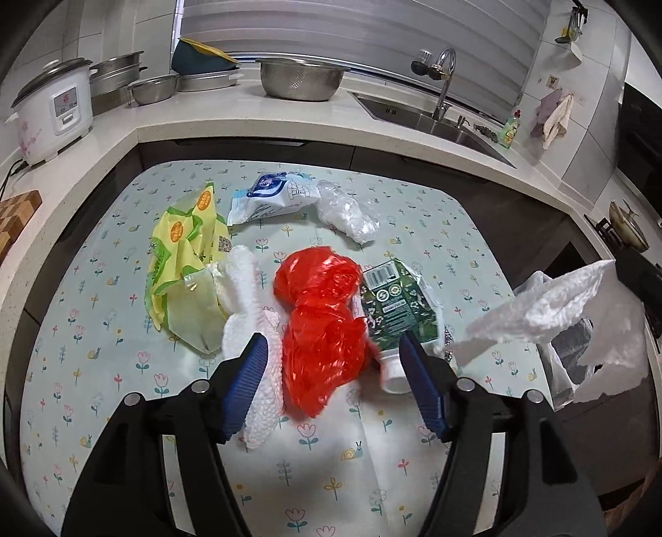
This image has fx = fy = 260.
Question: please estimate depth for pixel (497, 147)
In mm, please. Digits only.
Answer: 844

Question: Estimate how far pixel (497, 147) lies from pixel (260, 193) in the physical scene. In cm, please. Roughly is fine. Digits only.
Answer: 107

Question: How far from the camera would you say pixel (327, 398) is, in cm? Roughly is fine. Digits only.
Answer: 16

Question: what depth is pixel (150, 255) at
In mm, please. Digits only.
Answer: 263

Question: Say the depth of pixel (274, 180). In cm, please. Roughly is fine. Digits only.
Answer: 30

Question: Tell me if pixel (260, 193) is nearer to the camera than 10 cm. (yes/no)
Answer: No

